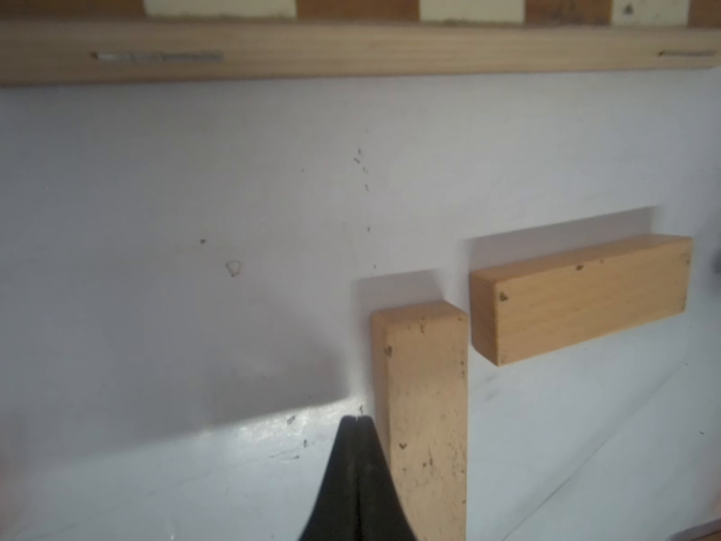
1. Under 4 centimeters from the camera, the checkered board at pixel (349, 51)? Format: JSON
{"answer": false}
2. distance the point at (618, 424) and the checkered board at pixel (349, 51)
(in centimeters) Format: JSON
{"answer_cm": 18.8}
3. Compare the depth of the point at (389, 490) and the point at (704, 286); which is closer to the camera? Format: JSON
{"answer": "point at (389, 490)"}
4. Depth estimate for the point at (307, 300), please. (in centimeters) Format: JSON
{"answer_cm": 9.8}
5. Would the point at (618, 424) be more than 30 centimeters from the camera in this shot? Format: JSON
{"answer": false}
